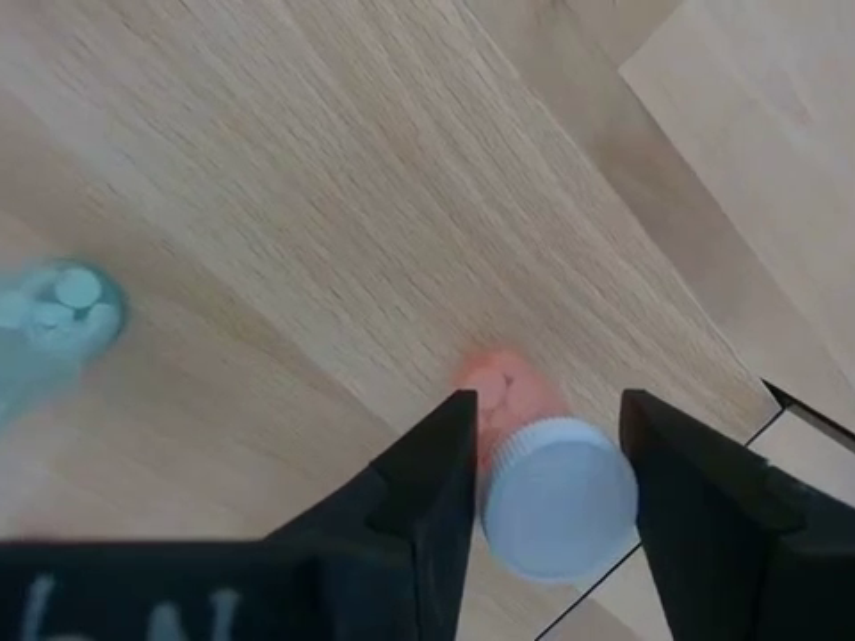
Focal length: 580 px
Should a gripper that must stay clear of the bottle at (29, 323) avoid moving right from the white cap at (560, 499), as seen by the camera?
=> no
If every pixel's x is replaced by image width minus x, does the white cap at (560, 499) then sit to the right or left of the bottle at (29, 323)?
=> left
